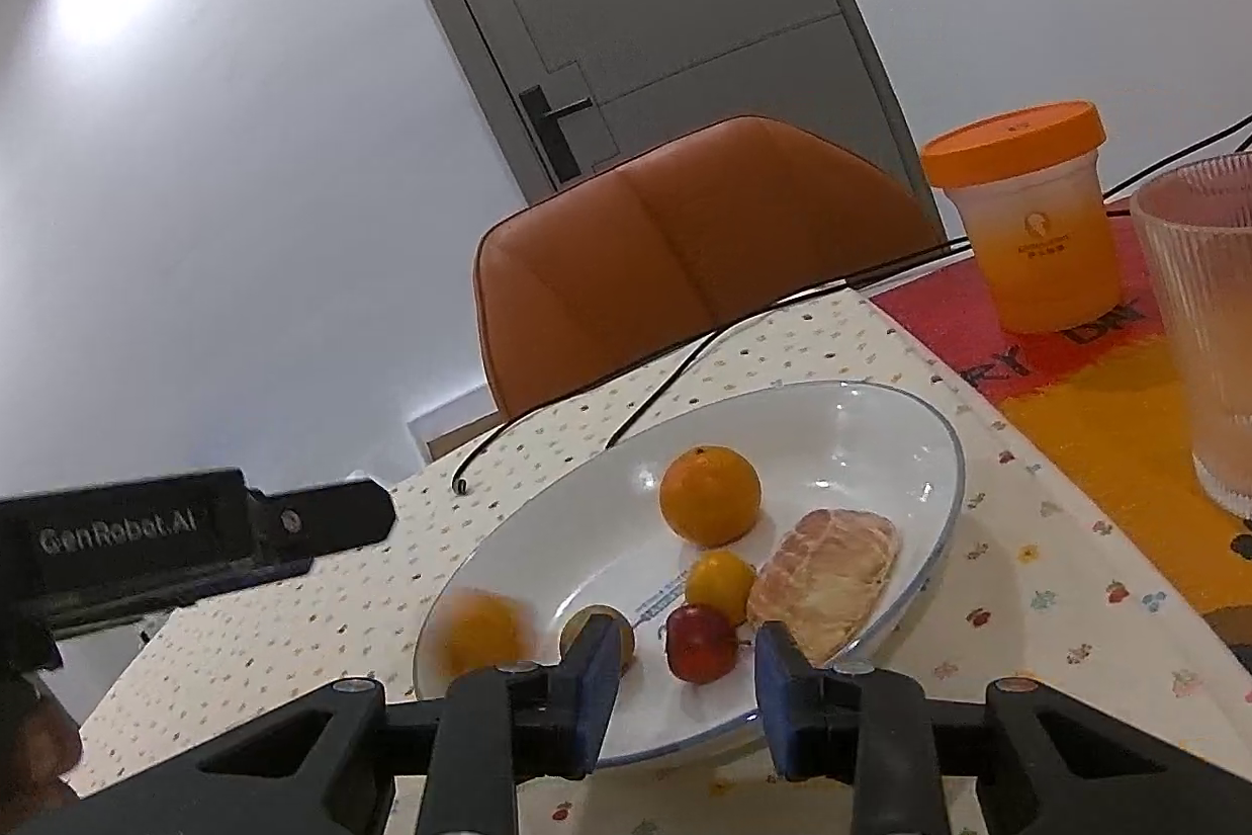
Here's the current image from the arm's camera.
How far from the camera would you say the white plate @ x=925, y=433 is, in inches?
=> Close to 10.0 in.
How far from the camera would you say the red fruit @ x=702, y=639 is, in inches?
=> Close to 9.1 in.
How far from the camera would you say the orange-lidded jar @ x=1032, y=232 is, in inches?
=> Close to 13.3 in.
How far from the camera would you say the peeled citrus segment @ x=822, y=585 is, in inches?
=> Close to 9.1 in.
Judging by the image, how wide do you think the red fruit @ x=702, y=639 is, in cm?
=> About 2.3 cm.
